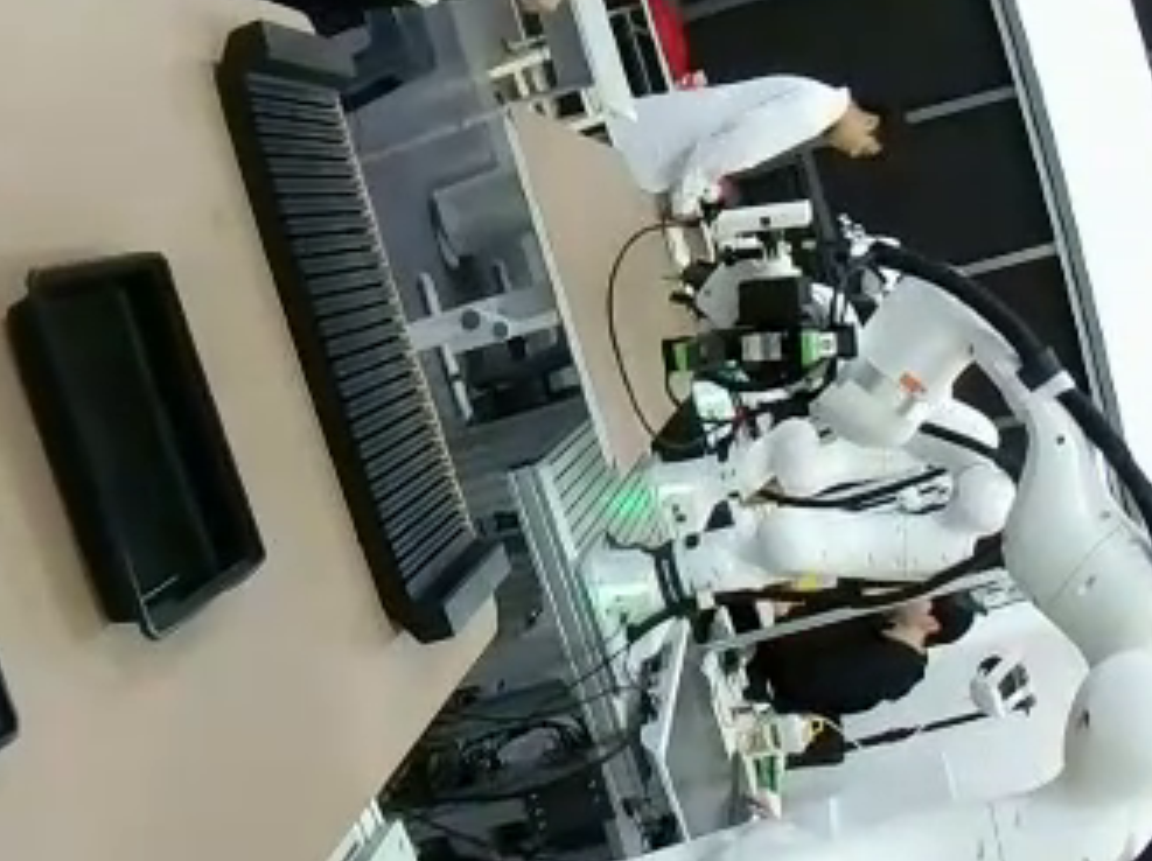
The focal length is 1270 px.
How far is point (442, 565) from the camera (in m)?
1.04
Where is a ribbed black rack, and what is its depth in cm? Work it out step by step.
Location: (435, 572)
Opposite edges: (265, 25), (456, 629)
Span in pixels = sqrt((456 - 265)**2 + (629 - 25)**2) = 633 px
Real span ~ 48.2 cm
Distance = focal length * real span / span in pixels = 1270 * 48.2 / 633 = 96.7 cm
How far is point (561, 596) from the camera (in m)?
1.94
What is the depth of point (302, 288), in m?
0.90
